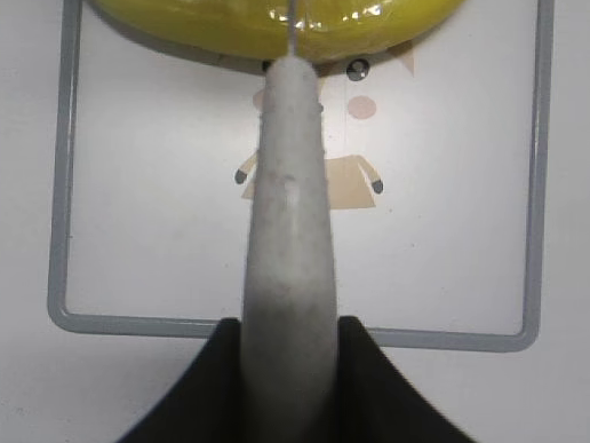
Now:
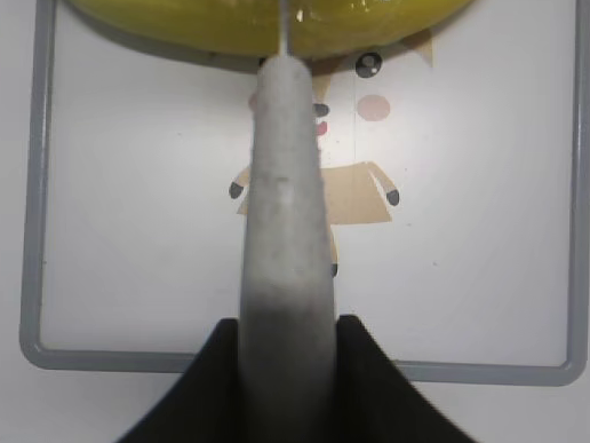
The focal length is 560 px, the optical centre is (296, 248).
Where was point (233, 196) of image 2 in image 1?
[238, 182]
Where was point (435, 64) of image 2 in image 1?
[415, 71]
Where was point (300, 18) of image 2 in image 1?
[301, 28]
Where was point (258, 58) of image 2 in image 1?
[262, 62]
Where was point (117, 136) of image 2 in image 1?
[135, 127]
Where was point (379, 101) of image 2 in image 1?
[366, 101]
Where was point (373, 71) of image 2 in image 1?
[362, 75]
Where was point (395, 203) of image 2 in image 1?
[379, 191]
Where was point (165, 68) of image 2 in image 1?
[179, 67]
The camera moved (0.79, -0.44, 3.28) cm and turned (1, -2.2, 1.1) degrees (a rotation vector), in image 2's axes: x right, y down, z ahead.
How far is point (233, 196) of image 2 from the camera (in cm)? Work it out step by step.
Same point in image 1: (238, 182)
Lens distortion: small
Corrected for the turn = (238, 182) rotated by (-1, 2.2, -1.1) degrees = (259, 193)
Parallax in x = 259 - 233 = 26 px
Pixels from centre = 259 - 296 = -37 px
Depth = (focal length × move right - pixels from centre × move ahead) / parallax = (560 × 0.79 - (-37) × 3.28) / 26 = (442.4 - (-121.36)) / 26 = 563.76 / 26 = 21.7 cm
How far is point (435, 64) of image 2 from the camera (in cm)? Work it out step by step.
Same point in image 1: (415, 71)
Lens distortion: small
Corrected for the turn = (415, 71) rotated by (-1, 2.2, -1.1) degrees = (434, 78)
Parallax in y = 78 - 64 = 14 px
Pixels from centre = 78 - 248 = -170 px
Depth = (focal length × move down - pixels from centre × move ahead) / parallax = (560 × (-0.44) - (-170) × 3.28) / 14 = (-246.4 - (-557.6)) / 14 = 311.2 / 14 = 22.2 cm
